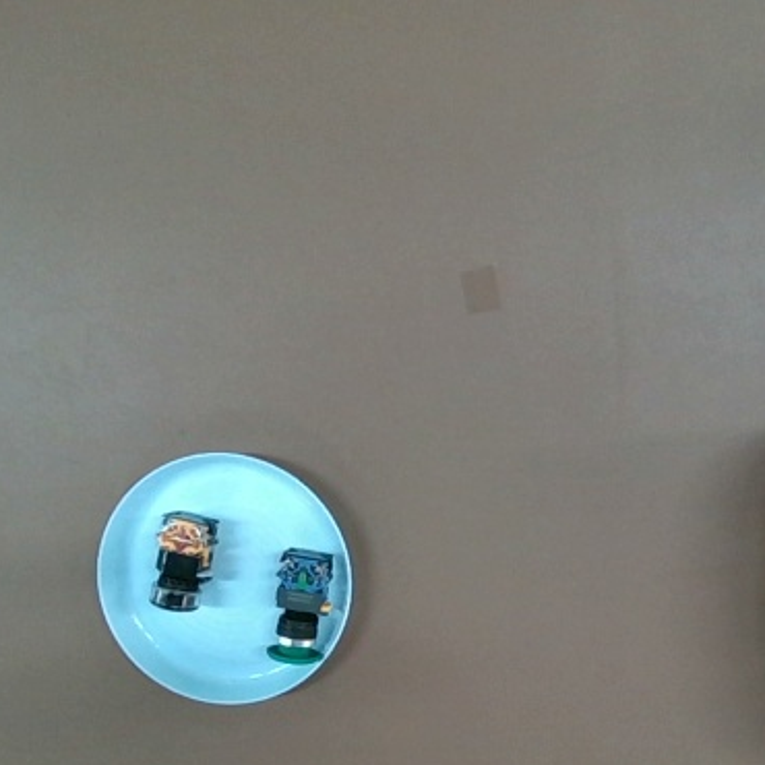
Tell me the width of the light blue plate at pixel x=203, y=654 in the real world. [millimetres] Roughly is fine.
Maybe 182 mm.
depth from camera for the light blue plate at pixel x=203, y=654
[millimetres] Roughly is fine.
Roughly 592 mm.
